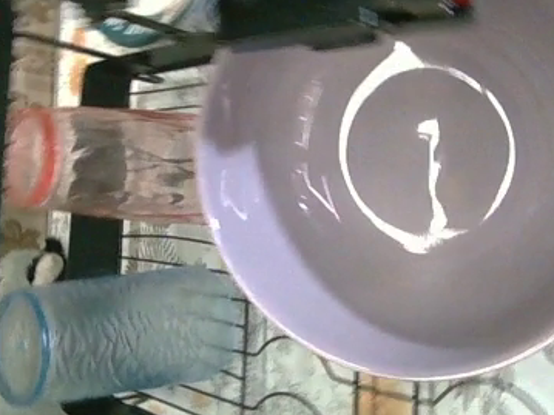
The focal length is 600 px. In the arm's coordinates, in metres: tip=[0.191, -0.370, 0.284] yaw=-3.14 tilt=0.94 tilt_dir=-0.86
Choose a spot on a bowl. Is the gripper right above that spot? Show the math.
Bowl: at (425, 195)
Going straight down, the gripper lands at: (547, 313)
Gap right in the picture ≈ -0.053 m
Gap up in the picture ≈ 0.045 m
Picture right, in the arm's axes = (cos(yaw), sin(yaw)) = (cos(-3.14), sin(-3.14)) = (-1.000, -0.002)
Picture up, in the arm's axes = (-sin(yaw), cos(yaw)) = (0.002, -1.000)
Move = gap right · picture right + gap up · picture up = -0.053 · (-1.000, -0.002) + 0.045 · (0.002, -1.000) = (0.053, -0.045) m
Target = tip + move = (0.191, -0.370) + (0.053, -0.045) = (0.244, -0.415) m
Distance to move = √(0.053² + (-0.045)²) = 0.070 m
Lined up (within 0.02 m)? 0.070 ≥ 0.02, so no
